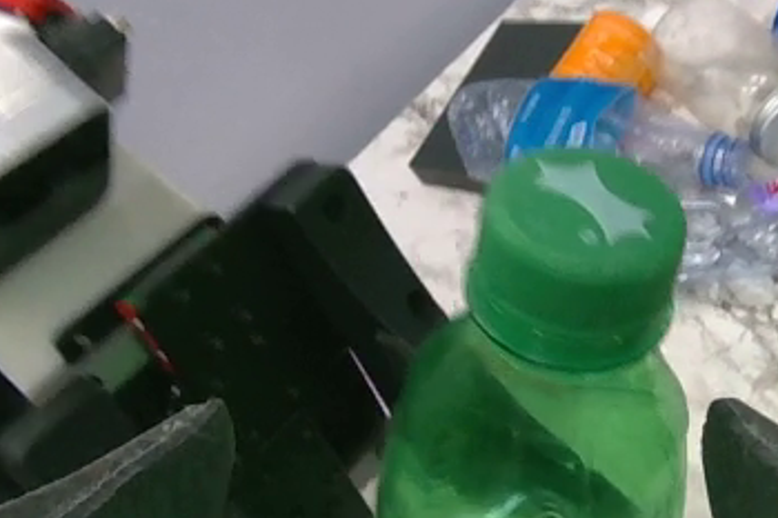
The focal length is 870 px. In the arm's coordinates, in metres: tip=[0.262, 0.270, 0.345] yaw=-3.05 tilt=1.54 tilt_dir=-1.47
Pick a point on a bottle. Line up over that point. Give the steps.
Bottle: pixel (539, 434)
Spot straight below the gripper: (464, 420)
Gap right in the picture: about 0.013 m
Gap up in the picture: about -0.006 m
Picture right, in the arm's axes = (cos(yaw), sin(yaw)) = (cos(-3.05), sin(-3.05)) = (-0.996, -0.091)
Picture up, in the arm's axes = (-sin(yaw), cos(yaw)) = (0.091, -0.996)
Move = gap right * picture right + gap up * picture up = 0.013 * (-0.996, -0.091) + (-0.006) * (0.091, -0.996) = (-0.013, 0.005) m
Target = tip + move = (0.262, 0.270) + (-0.013, 0.005) = (0.249, 0.275) m
Length of the move = sqrt((-0.013)^2 + 0.005^2) = 0.014 m
Lined up already (within 0.02 m)? 0.014 < 0.02, so yes
